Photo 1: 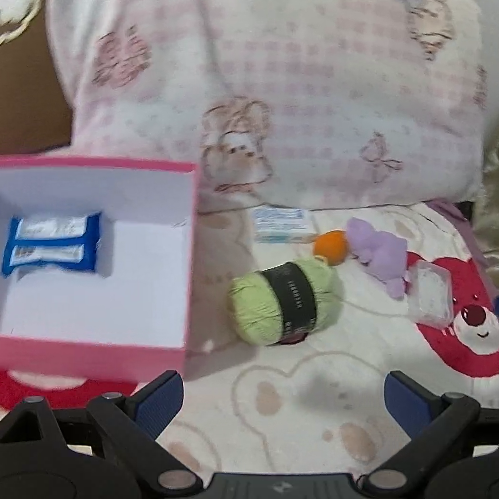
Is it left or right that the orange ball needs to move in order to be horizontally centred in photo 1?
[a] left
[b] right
[a]
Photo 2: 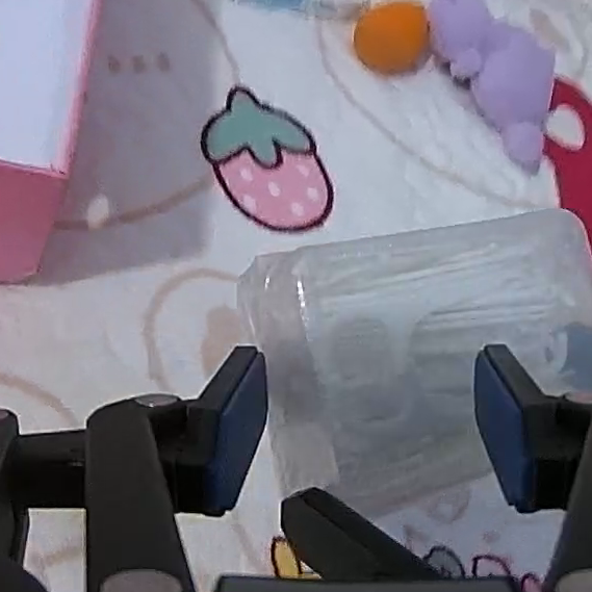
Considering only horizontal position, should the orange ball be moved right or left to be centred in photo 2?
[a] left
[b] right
[a]
